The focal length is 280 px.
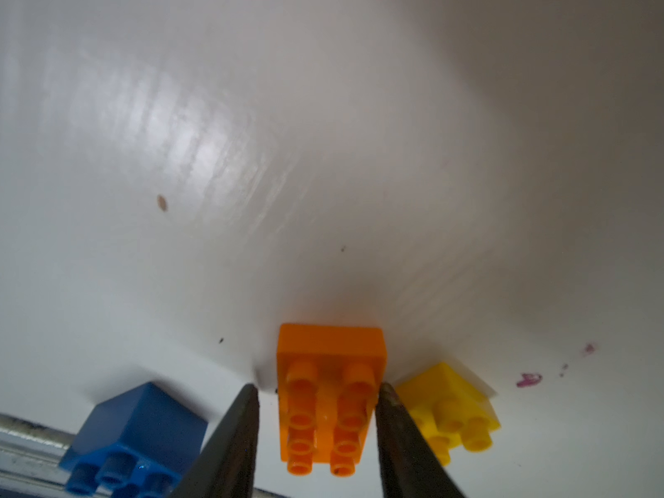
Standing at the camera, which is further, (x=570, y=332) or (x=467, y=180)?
(x=570, y=332)

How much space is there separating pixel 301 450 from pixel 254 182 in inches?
3.28

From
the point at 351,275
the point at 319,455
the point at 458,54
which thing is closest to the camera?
the point at 458,54

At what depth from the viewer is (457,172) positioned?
6.9 centimetres

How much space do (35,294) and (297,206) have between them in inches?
3.17

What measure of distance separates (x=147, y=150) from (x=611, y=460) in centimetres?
24.1

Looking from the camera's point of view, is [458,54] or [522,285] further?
[522,285]

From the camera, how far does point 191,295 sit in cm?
8.3

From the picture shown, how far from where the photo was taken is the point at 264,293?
3.35 inches

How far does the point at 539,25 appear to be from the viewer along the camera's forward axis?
55 mm

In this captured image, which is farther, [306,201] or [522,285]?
[522,285]

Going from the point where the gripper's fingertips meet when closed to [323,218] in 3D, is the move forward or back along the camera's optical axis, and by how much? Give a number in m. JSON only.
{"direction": "back", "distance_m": 0.023}

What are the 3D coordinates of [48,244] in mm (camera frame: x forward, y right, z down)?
(67, -73, -1)

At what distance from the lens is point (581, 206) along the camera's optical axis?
7.6 cm

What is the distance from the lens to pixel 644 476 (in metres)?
0.168

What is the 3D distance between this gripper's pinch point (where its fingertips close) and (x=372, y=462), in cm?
7.4

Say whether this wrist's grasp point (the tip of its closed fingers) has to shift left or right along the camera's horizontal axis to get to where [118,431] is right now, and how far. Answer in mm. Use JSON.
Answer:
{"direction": "left", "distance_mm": 65}

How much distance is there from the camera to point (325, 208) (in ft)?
0.233

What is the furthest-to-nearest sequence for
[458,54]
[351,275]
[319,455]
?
[319,455], [351,275], [458,54]

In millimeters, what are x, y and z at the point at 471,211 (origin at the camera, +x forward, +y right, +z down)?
(75, 36, -9)

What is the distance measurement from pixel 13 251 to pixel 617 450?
0.842ft

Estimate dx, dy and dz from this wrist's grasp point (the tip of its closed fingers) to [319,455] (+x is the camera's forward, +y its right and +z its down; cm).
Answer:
(0.8, 0.1, 2.1)

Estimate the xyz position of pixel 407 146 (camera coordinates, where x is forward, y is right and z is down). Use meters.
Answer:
(0.064, 0.017, -0.022)

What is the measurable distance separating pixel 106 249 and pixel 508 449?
185mm

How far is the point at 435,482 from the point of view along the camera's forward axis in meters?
0.064

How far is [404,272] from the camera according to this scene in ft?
0.275
